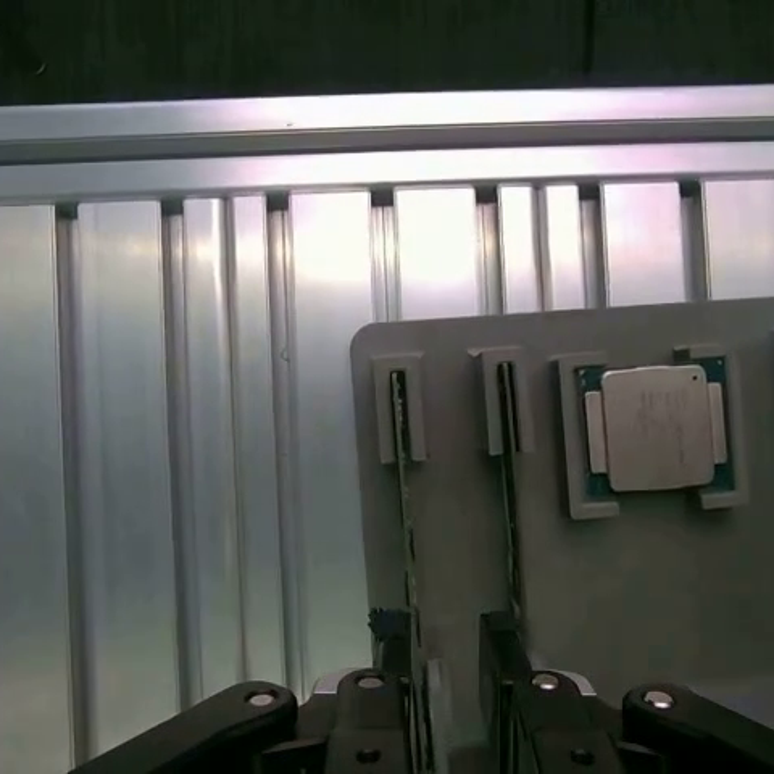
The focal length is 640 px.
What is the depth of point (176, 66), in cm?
108.1
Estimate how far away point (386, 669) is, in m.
0.112
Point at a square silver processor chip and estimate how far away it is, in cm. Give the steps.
Position in the image: (658, 403)
Opposite edges: (654, 366), (662, 488)
Apparent size = √((662 - 654)² + (488 - 366)²) = 122 px
Real size ≈ 4.3 cm
Depth = focal length · real size / apparent size = 640 · 4.3 / 122 = 22.6 cm
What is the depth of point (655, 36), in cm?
112.3
